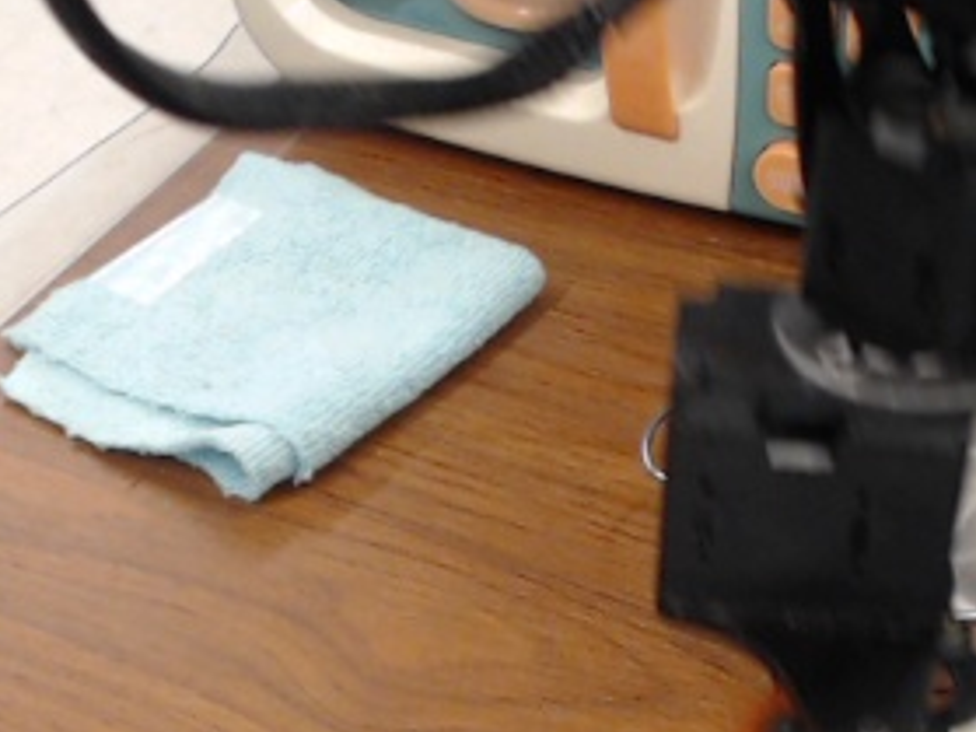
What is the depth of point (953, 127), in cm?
29.9
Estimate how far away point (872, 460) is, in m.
0.322
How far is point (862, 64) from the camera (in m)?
0.319
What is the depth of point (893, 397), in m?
0.309
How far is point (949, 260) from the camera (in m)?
0.300
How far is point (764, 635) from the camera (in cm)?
33.5
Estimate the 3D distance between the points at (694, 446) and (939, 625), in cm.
5.0
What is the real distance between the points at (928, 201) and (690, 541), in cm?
6.6
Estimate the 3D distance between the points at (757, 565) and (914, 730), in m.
0.038
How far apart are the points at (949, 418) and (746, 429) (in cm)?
3.1
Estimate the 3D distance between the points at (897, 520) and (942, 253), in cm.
4.6
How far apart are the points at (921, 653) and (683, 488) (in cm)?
4.5
